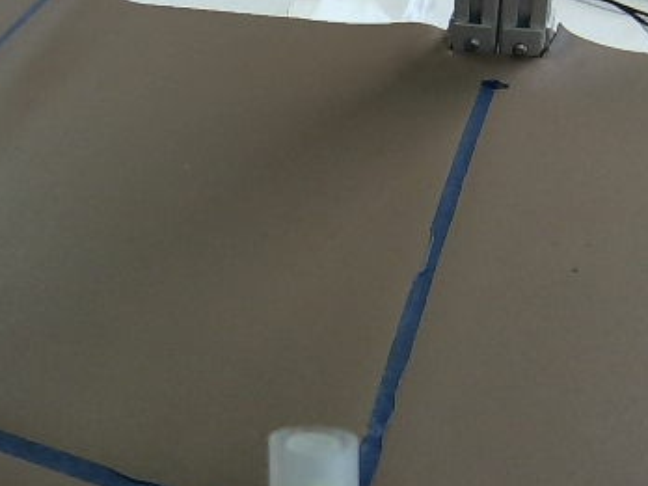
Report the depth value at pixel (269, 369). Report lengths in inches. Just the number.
17.4
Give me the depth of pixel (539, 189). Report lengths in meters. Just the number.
0.520
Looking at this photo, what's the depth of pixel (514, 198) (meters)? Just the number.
0.517
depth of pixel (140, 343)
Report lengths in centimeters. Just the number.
45.7
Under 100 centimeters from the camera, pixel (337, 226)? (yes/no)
yes
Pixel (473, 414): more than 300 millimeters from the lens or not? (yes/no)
yes
